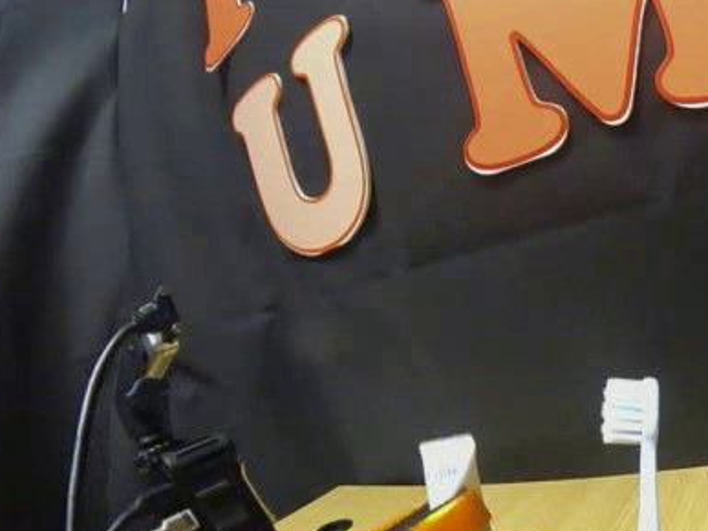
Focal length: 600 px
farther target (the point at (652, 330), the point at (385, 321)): the point at (385, 321)
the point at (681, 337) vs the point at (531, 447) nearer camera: the point at (681, 337)
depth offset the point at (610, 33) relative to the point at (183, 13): -44.6 centimeters
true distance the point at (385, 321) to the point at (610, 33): 41.9 centimeters
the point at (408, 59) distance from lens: 56.2 centimeters
